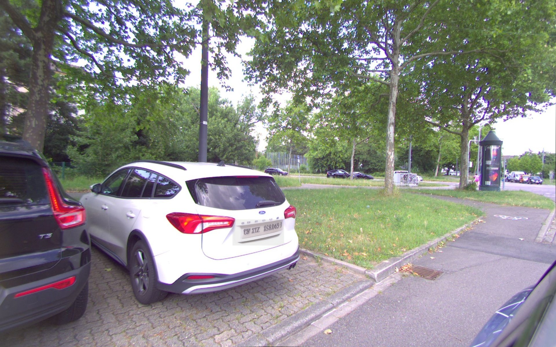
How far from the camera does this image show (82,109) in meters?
13.5

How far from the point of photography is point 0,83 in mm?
18052

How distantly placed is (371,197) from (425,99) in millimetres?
14576

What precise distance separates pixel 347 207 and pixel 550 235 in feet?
16.2

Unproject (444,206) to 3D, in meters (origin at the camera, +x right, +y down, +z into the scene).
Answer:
(5.89, 1.22, 9.96)

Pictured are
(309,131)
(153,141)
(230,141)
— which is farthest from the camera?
(309,131)

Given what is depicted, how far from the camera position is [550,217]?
9.19m

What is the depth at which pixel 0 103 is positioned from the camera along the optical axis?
671 inches

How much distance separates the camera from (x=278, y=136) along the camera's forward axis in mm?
41646

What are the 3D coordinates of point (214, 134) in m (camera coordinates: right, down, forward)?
(-5.46, -3.19, 26.30)

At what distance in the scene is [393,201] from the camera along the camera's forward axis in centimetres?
1093

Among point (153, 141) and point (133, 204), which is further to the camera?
point (153, 141)

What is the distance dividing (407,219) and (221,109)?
2283 centimetres

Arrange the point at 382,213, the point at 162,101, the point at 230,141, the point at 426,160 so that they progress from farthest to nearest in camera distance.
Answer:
the point at 426,160 > the point at 230,141 > the point at 162,101 > the point at 382,213

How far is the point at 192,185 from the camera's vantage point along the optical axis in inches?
113

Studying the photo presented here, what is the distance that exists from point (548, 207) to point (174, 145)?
20962 mm

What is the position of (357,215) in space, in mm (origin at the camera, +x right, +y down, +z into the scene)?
(2301, 1200, 7923)

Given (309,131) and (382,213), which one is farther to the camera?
(309,131)

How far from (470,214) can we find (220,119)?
21.1 meters

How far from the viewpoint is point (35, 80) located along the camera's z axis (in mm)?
7143

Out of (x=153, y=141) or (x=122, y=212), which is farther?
(x=153, y=141)

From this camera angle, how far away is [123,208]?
11.8 feet

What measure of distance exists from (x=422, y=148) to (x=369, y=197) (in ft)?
210
